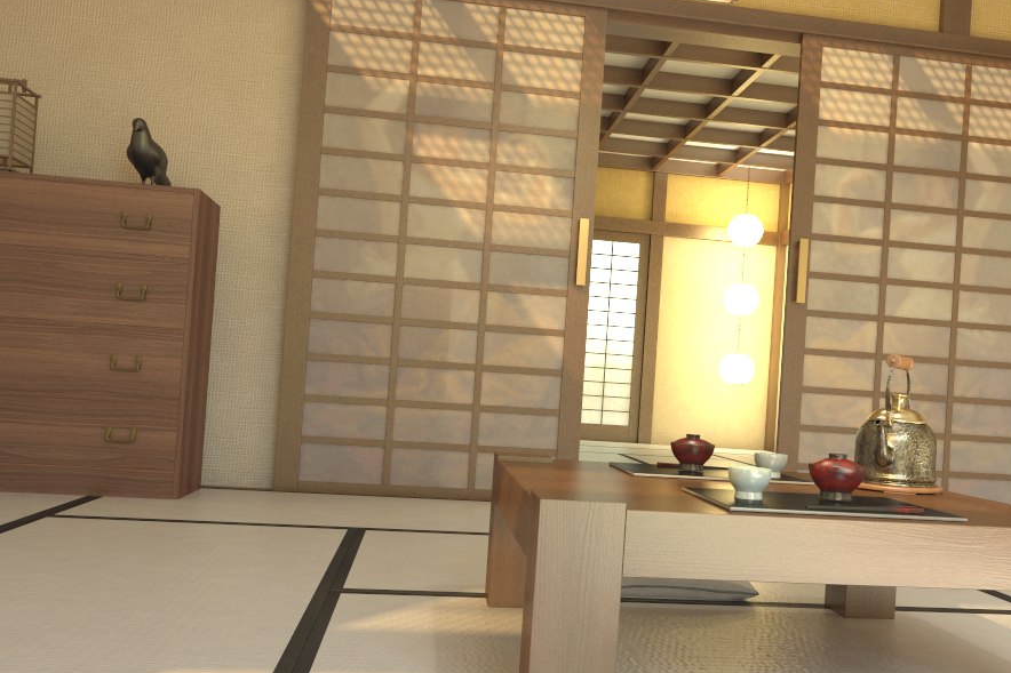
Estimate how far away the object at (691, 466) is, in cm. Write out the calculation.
Edge pixels: (656, 464), (726, 468)
Real size ~ 16.8 cm
Size in pixels = sqrt((726 - 656)**2 + (468 - 464)**2) = 70 px
Focal length ~ 1010 px
Depth = focal length * real size / size in pixels = 1010 * 16.8 / 70 = 242.4 cm
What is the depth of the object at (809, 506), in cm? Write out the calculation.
Edge pixels: (685, 487), (966, 521)
Real size ~ 49.0 cm
Size in pixels = sqrt((966 - 685)**2 + (521 - 487)**2) = 283 px
Depth = focal length * real size / size in pixels = 1010 * 49.0 / 283 = 174.9 cm
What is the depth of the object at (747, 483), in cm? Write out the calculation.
Edge pixels: (729, 478), (771, 478)
Real size ~ 7.2 cm
Size in pixels = 771 - 729 = 42 px
Depth = focal length * real size / size in pixels = 1010 * 7.2 / 42 = 173.1 cm
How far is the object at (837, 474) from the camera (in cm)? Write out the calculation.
Edge pixels: (809, 473), (865, 473)
Real size ~ 9.9 cm
Size in pixels = 865 - 809 = 56 px
Depth = focal length * real size / size in pixels = 1010 * 9.9 / 56 = 178.6 cm
